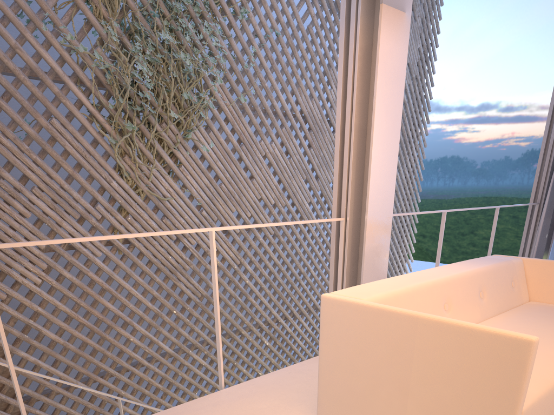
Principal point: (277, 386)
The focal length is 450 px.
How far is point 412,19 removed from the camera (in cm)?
407

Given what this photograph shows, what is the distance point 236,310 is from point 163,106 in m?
1.35

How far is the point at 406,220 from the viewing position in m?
5.03

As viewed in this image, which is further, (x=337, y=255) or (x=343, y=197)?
(x=337, y=255)

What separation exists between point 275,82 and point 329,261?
4.90 ft

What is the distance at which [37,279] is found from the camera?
7.34ft

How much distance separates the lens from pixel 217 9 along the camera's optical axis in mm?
2583

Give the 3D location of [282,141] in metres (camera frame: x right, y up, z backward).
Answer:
(0.04, 1.80, -3.27)

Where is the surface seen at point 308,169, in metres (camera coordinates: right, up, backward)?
(0.25, 1.73, -3.55)

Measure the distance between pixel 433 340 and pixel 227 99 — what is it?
2.64 meters

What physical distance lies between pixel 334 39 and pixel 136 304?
2597 millimetres

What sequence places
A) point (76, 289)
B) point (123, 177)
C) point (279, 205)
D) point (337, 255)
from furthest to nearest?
point (76, 289), point (279, 205), point (123, 177), point (337, 255)

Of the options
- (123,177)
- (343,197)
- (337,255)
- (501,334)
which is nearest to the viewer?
(501,334)

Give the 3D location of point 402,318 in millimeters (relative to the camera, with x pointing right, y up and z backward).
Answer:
(264, 143, -938)

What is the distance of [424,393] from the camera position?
3.12ft

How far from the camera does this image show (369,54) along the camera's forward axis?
1405 mm

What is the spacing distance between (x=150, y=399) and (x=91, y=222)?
1.18m

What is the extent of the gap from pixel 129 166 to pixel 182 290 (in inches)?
31.0

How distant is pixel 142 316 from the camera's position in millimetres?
2756

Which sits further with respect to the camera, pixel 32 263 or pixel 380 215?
pixel 32 263

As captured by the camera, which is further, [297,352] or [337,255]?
[297,352]

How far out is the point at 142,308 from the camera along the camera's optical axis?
4.28 meters

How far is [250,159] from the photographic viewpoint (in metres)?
3.07
